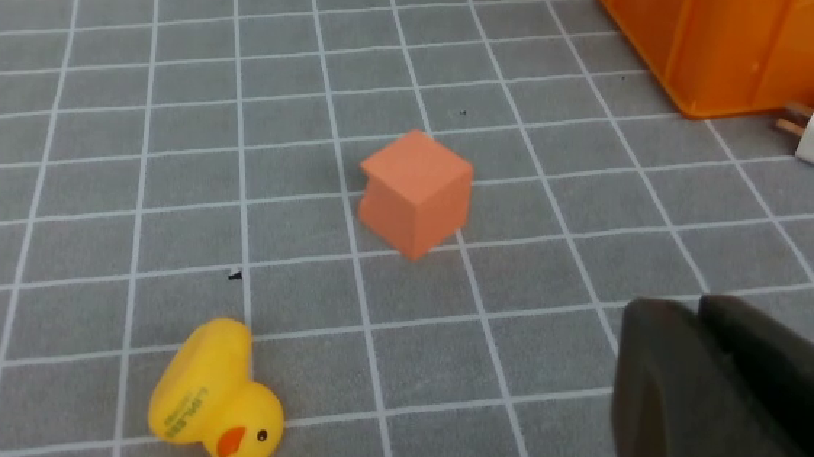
Q1. width of the small orange cube at column 415, row 192? Use metres.
A1. 0.055 m.

